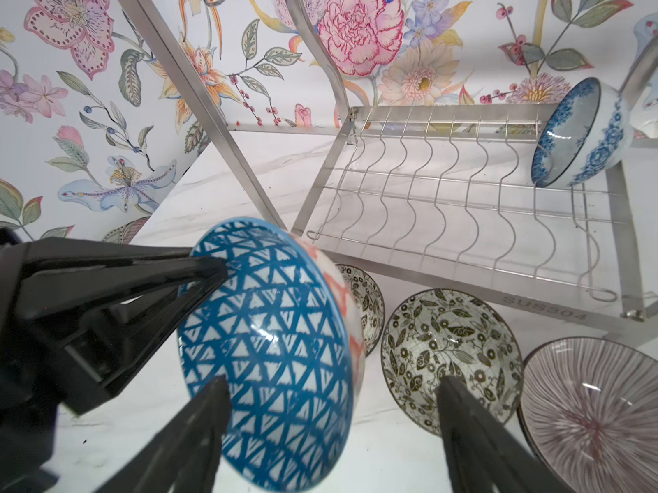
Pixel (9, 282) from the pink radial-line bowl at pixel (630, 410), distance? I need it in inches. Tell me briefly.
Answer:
Best guess: 15.8 inches.
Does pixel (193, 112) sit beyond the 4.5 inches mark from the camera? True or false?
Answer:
true
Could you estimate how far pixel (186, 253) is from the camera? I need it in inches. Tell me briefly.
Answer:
Depth: 6.0 inches.
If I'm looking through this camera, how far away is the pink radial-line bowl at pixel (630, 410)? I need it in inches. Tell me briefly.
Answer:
Around 8.9 inches.
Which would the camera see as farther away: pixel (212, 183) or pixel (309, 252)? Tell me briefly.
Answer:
Pixel (212, 183).
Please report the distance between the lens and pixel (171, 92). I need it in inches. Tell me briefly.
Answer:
Roughly 25.8 inches from the viewpoint.
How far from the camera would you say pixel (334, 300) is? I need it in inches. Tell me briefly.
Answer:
Around 4.3 inches.
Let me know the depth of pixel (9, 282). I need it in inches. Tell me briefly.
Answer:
About 4.3 inches.
